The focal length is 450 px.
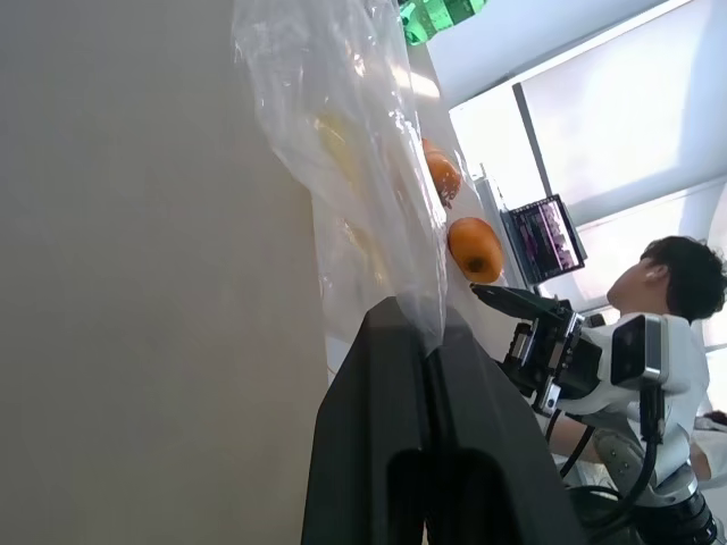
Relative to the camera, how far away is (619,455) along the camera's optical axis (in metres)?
0.359

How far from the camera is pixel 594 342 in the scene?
32.6cm

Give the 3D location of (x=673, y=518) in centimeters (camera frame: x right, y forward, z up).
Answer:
(24.1, 35.2, -18.9)

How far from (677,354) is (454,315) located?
0.911 feet

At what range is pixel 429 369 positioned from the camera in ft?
0.238

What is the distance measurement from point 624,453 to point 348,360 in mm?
373

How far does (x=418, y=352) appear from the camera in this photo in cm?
7.5

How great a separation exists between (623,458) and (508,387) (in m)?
0.366

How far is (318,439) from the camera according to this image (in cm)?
6.4

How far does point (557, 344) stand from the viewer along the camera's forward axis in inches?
12.97

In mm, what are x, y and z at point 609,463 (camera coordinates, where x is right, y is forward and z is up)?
(201, 369, -154)

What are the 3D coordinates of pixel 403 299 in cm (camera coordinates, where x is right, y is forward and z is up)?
(0.7, 8.0, -0.4)

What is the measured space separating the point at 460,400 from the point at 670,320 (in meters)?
0.290

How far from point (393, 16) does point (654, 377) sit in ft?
0.917

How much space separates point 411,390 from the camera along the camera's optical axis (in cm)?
6.6

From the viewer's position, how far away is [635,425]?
341 mm

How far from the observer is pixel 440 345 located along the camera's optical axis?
0.242 feet

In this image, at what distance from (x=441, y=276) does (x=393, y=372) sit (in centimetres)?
2.2
